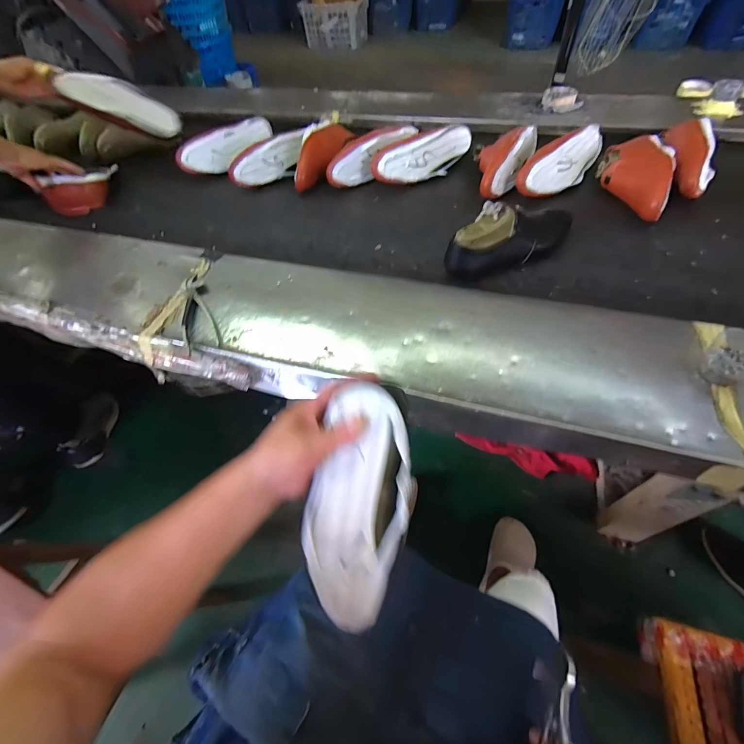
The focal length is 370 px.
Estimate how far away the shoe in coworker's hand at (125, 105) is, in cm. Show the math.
Opposite edges: (54, 75), (182, 127)
True span ≈ 36.7 cm
Span in the image = √((182 − 54)² + (127 − 75)²) = 138 px
Depth = focal length × true span ÷ span in the image = 370 × 36.7 ÷ 138 = 98.4 cm
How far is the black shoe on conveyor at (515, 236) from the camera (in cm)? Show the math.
Opposite edges: (444, 255), (571, 216)
True span ≈ 24.4 cm
Span in the image = √((571 − 444)² + (255 − 216)²) = 133 px
Depth = focal length × true span ÷ span in the image = 370 × 24.4 ÷ 133 = 67.9 cm
